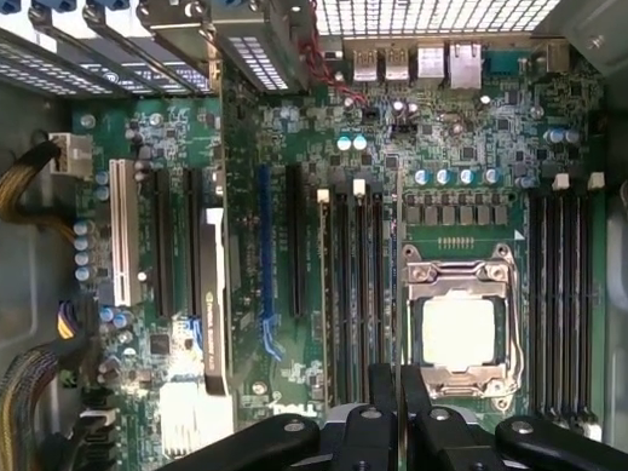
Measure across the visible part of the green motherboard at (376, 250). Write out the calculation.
Real size ≈ 31.9 cm
Endpoints: (82, 285), (604, 224)
Size in pixels = sqrt((604 - 82)^2 + (285 - 224)^2) = 526 px
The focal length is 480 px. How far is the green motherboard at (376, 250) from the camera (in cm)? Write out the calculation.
Depth = focal length * real size / size in pixels = 480 * 31.9 / 526 = 29.1 cm
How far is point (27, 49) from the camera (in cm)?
19.9
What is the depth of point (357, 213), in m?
0.281
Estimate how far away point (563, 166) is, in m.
0.284
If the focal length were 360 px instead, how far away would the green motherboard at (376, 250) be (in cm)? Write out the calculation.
Depth = focal length * real size / size in pixels = 360 * 31.9 / 526 = 21.8 cm
